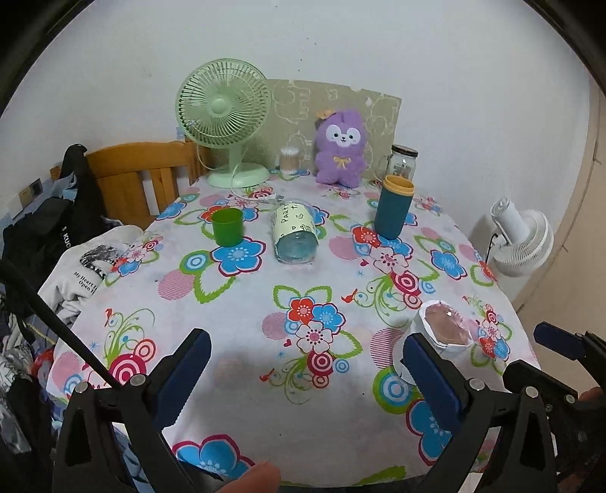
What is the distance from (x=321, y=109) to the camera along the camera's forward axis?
0.562 metres

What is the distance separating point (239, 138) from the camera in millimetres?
460

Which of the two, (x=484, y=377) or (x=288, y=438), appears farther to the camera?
(x=484, y=377)

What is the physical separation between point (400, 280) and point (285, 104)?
1.872 feet

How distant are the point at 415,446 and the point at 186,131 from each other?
26.28 inches

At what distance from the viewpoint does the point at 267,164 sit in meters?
0.673

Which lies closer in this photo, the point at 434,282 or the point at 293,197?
the point at 434,282

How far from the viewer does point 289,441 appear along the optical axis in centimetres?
16.0

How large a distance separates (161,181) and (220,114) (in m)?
0.430

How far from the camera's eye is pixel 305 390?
20.1 cm

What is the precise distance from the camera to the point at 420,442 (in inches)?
6.08

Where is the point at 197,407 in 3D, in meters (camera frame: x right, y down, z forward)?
(-0.101, 0.135, 0.171)

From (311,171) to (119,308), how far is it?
62.5cm

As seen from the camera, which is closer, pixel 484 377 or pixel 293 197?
pixel 484 377

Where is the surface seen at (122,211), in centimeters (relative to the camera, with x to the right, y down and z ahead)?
(-75.9, -22.0, 73.3)

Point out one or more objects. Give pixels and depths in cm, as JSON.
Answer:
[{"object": "green cup", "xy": [227, 226], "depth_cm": 33.8}, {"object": "green fan", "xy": [224, 118], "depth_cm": 39.8}]

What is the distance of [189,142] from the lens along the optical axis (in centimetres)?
57.8

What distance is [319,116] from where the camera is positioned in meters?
0.556
